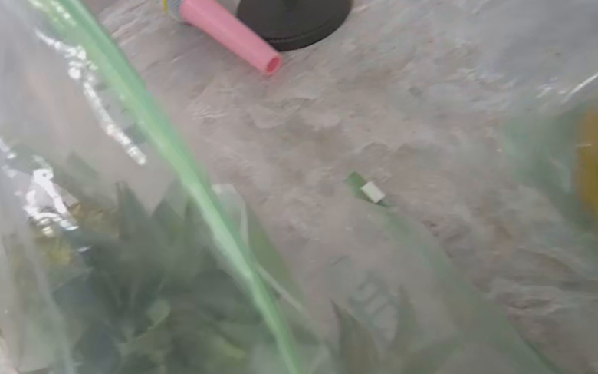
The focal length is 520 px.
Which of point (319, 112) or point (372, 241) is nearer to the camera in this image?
point (372, 241)

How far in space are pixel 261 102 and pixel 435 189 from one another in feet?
0.553

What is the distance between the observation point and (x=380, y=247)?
15.73 inches

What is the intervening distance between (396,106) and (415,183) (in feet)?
0.248

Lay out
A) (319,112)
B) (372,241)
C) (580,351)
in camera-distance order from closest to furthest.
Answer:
(580,351) < (372,241) < (319,112)

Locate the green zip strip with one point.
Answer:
(181, 151)

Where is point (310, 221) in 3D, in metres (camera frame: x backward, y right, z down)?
(-0.418, 0.004, 0.026)

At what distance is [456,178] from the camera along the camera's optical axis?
16.74 inches

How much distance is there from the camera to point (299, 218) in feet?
1.380

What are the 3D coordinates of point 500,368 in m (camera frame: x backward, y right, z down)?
(-0.347, 0.110, 0.099)

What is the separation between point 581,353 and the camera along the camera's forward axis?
0.350 meters

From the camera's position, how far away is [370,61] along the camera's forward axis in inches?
19.96

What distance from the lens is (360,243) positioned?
15.84 inches

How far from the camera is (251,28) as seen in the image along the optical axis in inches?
21.28

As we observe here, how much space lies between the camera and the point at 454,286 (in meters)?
0.378

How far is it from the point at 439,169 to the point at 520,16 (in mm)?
165

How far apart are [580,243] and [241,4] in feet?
1.187
